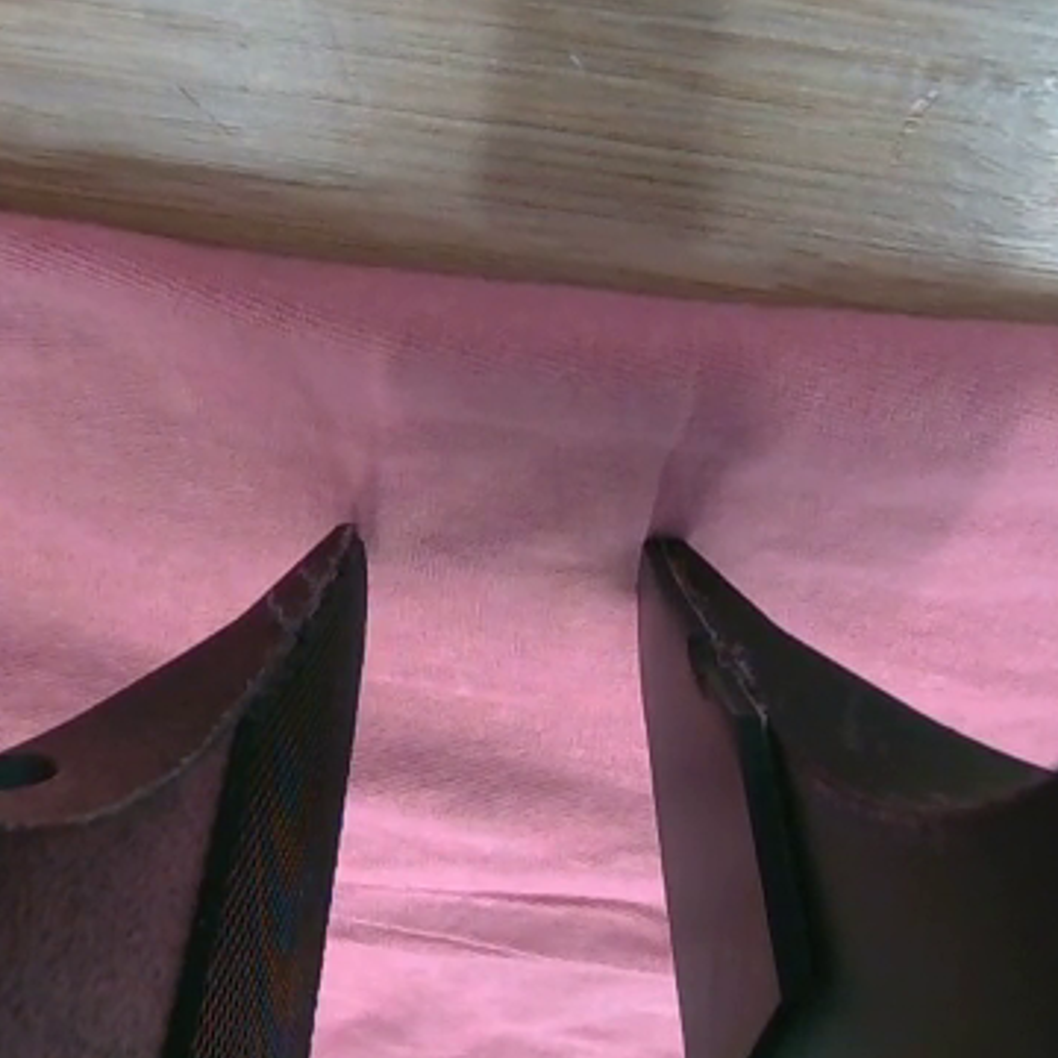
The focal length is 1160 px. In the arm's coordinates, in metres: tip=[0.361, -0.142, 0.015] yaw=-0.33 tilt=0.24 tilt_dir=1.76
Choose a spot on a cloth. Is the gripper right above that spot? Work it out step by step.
Cloth: at (24, 451)
Where the gripper would land: (509, 551)
Gap right in the picture ≈ -0.061 m
Gap up in the picture ≈ 0.013 m
Picture right, in the arm's axes = (cos(yaw), sin(yaw)) = (cos(-0.33), sin(-0.33)) = (0.946, -0.324)
Picture up, in the arm's axes = (-sin(yaw), cos(yaw)) = (0.324, 0.946)
Move = gap right × picture right + gap up × picture up = -0.061 × (0.946, -0.324) + 0.013 × (0.324, 0.946) = (-0.053, 0.032) m
Target = tip + move = (0.361, -0.142) + (-0.053, 0.032) = (0.308, -0.110) m
Distance to move = √((-0.053)² + 0.032²) = 0.062 m
Lined up (within 0.02 m)? 0.062 ≥ 0.02, so no
